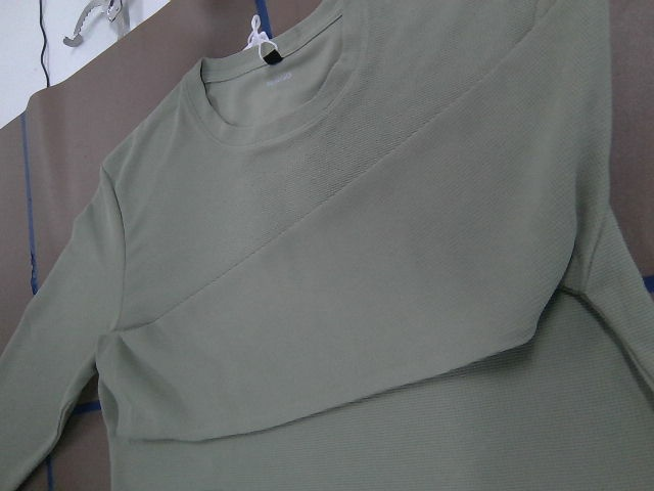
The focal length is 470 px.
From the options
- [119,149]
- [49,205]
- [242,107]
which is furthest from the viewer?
[49,205]

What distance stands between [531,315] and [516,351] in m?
0.03

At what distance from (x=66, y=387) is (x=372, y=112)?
1.508 feet

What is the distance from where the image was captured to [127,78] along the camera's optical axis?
54.0 centimetres

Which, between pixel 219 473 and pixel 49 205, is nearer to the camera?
pixel 219 473

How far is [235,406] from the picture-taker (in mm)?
416

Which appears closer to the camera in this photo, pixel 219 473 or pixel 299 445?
pixel 299 445

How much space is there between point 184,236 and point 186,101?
0.14 metres

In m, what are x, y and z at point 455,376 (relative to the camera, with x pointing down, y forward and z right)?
(0.092, 0.329, 0.088)

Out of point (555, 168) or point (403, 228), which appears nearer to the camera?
point (555, 168)

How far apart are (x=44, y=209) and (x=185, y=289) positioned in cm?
27.3

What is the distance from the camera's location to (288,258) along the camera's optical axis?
40.4 cm

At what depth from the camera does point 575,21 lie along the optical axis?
0.31 m

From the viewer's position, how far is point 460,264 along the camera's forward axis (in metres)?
0.33

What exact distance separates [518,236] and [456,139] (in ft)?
0.28

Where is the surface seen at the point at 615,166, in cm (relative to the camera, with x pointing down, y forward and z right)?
(-4.9, 29.5, 17.9)

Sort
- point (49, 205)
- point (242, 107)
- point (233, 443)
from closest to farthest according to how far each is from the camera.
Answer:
point (233, 443) < point (242, 107) < point (49, 205)

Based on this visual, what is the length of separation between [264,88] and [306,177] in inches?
4.05

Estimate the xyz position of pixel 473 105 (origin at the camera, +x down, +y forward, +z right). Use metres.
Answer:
(-0.100, 0.341, 0.105)

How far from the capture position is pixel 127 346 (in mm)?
487

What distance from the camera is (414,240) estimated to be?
351 mm

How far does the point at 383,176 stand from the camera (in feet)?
1.21

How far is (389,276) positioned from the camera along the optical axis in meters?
0.36
